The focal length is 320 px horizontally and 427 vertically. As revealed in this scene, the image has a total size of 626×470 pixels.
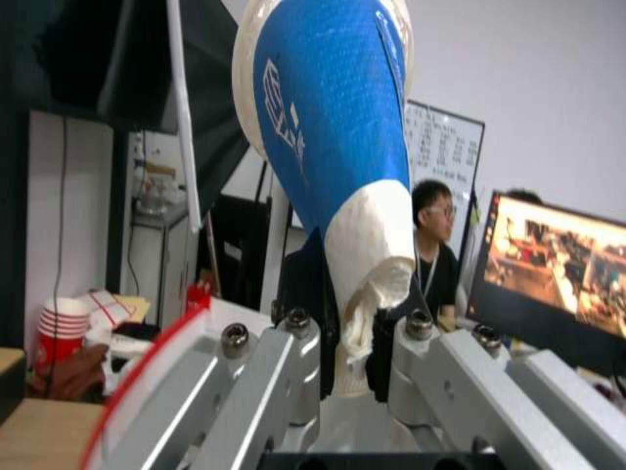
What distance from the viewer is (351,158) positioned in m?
0.108

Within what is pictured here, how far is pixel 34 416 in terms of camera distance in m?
0.555

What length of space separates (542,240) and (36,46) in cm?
137.5

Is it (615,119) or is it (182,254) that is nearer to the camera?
(182,254)

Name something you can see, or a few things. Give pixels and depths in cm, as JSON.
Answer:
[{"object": "cup", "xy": [333, 119], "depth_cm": 11.1}]

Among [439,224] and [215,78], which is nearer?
[215,78]

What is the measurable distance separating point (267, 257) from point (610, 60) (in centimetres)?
311.4

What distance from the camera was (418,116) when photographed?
247.4 cm

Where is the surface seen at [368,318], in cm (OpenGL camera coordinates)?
(1.9, -2.2, -10.9)

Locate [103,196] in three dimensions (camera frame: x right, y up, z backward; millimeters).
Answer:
(-748, 102, -1122)

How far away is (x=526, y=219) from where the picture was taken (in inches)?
41.03

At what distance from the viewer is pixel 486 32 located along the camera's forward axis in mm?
2543

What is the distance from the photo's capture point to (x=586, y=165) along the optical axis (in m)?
2.715

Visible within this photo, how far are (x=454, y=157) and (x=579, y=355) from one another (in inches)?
71.44

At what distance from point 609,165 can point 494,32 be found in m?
1.357

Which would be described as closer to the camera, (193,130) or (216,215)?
(193,130)

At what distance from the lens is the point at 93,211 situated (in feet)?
3.519

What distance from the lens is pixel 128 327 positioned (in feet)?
3.429
